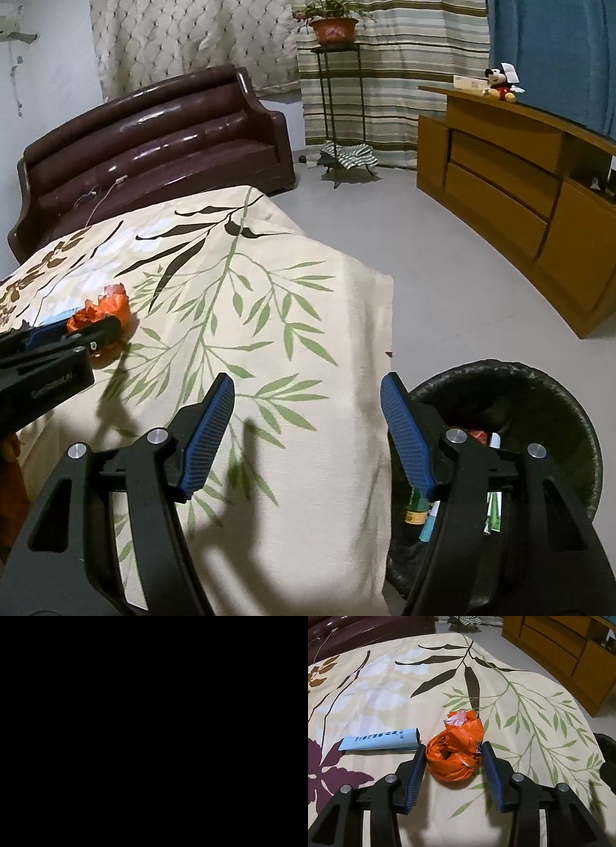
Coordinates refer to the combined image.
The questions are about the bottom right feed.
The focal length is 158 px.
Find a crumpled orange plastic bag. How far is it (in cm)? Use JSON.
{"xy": [454, 754], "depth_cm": 10.5}
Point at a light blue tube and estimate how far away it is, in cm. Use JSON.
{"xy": [379, 739], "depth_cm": 13.3}
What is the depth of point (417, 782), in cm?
8.4
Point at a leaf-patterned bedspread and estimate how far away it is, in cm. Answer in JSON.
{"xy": [389, 695], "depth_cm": 18.7}
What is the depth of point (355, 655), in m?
0.309
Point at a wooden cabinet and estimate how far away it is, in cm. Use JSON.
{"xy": [567, 643], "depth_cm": 91.8}
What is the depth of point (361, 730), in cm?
15.0
